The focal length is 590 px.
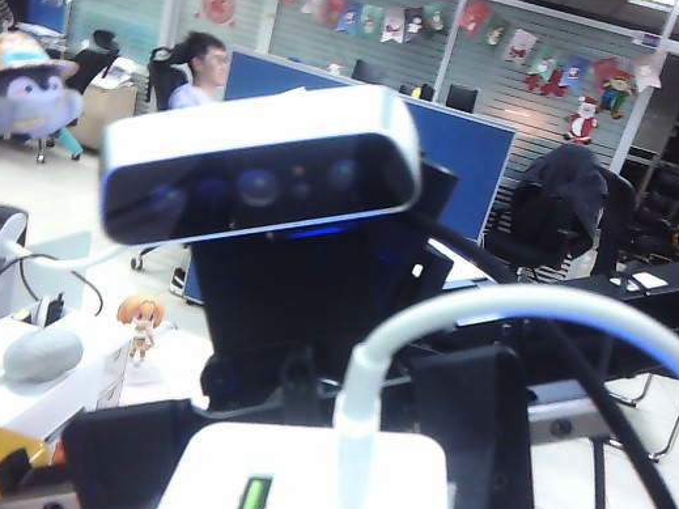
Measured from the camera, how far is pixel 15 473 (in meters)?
0.18

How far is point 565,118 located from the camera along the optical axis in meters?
4.39

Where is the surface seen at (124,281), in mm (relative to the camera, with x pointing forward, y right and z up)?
(1932, -687, -89)

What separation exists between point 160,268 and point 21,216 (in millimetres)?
1451

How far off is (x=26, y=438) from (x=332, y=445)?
1.530 ft

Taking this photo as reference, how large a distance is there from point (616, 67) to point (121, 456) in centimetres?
481.7

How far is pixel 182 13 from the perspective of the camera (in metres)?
4.58

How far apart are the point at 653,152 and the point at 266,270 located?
4.92 meters

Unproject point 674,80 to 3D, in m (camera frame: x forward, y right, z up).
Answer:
(4.287, 2.435, 1.265)

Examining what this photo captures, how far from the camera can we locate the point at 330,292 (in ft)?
0.60

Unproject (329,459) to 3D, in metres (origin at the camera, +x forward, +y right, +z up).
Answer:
(0.099, -0.002, -0.034)

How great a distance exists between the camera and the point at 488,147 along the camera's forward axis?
2.16m

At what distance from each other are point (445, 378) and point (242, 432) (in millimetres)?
64

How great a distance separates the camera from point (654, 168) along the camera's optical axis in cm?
442.7

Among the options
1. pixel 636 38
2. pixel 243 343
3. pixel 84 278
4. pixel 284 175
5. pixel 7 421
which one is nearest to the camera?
pixel 284 175

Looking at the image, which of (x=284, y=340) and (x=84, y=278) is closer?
(x=284, y=340)

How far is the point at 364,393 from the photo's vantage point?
90 millimetres

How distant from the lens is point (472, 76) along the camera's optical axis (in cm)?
441.3

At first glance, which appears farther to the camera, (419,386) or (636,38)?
(636,38)

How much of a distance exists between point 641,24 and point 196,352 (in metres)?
4.49

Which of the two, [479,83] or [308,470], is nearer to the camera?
[308,470]

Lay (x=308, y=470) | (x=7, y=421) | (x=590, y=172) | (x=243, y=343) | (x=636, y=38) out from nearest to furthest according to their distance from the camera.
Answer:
1. (x=308, y=470)
2. (x=243, y=343)
3. (x=7, y=421)
4. (x=590, y=172)
5. (x=636, y=38)

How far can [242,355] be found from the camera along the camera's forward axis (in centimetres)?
18.4
